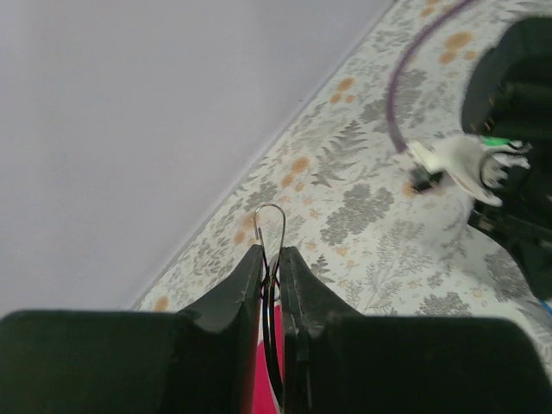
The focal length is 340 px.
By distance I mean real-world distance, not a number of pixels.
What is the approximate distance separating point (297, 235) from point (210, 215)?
25.7cm

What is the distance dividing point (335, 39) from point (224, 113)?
32.2cm

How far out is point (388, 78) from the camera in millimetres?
657

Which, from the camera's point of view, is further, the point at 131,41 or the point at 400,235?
the point at 131,41

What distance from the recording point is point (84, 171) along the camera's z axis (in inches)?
23.52

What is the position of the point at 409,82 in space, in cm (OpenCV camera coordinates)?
(24.4, -24.1, 62.1)

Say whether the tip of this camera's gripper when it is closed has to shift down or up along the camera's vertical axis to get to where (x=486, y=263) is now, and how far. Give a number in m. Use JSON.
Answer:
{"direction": "down", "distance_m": 0.043}

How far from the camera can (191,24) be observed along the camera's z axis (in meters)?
0.593

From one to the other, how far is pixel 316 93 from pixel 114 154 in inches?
17.86

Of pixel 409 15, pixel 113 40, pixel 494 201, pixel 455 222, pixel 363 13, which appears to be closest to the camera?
pixel 494 201

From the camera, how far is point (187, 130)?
672 millimetres

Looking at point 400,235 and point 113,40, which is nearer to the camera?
point 400,235

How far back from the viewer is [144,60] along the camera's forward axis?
0.577 m

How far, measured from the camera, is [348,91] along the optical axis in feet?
2.320

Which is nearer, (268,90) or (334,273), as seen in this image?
(334,273)

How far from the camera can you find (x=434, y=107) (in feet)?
1.830

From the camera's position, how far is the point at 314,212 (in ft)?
1.928

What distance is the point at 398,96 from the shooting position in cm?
61.7

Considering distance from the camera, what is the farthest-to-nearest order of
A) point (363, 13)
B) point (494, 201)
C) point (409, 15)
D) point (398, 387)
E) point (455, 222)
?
point (363, 13) → point (409, 15) → point (455, 222) → point (494, 201) → point (398, 387)

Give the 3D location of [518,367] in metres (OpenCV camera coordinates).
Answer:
(0.022, 0.014, 0.031)

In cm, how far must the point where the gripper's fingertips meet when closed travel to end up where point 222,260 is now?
52.2

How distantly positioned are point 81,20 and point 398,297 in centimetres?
61.4

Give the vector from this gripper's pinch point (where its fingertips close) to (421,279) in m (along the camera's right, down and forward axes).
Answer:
(0.187, 0.069, 0.278)

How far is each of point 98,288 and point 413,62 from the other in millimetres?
788

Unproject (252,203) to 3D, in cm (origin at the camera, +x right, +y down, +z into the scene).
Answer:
(-5.3, -1.6, 69.4)

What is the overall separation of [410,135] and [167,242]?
545mm

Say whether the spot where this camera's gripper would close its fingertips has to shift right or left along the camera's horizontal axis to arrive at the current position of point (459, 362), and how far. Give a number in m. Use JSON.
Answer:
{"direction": "right", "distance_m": 0.020}
